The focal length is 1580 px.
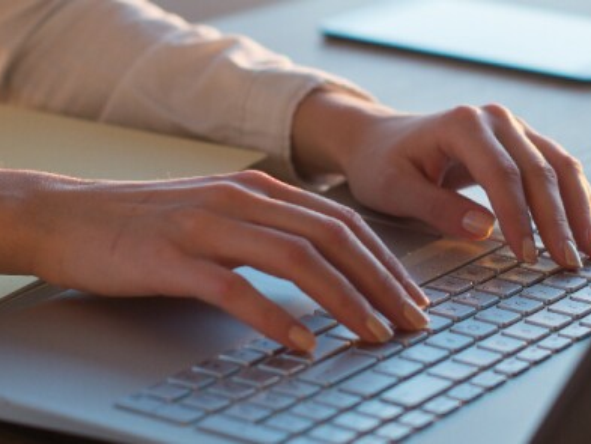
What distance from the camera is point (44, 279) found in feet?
2.76

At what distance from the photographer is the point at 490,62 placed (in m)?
1.42

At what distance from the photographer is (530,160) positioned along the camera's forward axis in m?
0.96

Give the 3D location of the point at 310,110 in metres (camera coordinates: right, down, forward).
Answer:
(0.01, -0.08, 1.14)

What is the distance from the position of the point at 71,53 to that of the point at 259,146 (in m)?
0.20

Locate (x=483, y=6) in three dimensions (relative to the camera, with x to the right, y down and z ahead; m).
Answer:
(0.19, -0.22, 1.62)

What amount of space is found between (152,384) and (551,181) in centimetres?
33

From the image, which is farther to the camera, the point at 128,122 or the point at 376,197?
the point at 128,122

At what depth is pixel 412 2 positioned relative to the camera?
1.65 metres

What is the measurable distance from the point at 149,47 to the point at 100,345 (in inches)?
20.3

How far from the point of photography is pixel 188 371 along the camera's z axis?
73 centimetres

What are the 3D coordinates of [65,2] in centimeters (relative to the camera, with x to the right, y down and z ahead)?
(-18, -18, 128)

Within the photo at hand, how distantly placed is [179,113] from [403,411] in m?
0.54

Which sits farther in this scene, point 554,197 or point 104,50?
point 104,50

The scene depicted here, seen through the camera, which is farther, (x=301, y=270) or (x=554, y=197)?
(x=554, y=197)

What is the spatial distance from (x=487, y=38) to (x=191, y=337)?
798 mm

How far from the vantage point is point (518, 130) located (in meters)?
0.99

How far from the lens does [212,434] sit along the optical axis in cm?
67

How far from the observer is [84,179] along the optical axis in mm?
926

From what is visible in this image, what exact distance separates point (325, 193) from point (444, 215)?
0.15 meters

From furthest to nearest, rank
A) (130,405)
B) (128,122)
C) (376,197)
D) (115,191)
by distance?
(128,122)
(376,197)
(115,191)
(130,405)

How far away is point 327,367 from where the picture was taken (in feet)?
2.41

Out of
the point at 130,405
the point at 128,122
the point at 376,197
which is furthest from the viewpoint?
the point at 128,122
